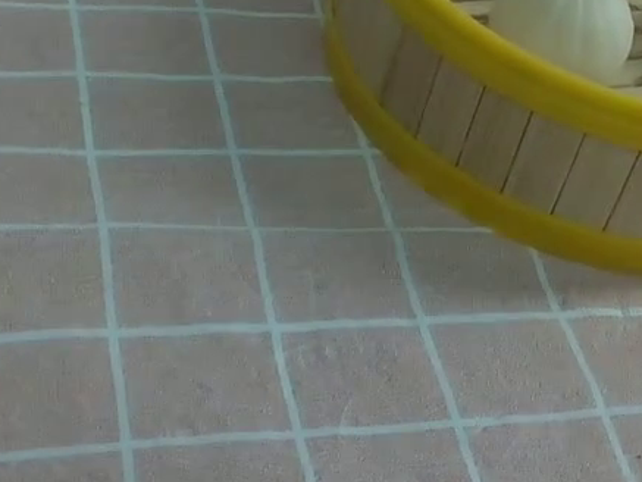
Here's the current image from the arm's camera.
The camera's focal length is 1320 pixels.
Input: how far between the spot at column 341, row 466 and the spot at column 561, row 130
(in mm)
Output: Roughly 127 millimetres.
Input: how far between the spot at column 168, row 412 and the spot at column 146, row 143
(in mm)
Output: Roughly 115 millimetres.
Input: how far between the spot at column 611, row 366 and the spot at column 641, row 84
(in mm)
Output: Roughly 108 millimetres.
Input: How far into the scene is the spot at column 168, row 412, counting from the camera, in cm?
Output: Looks like 38.1 centimetres.
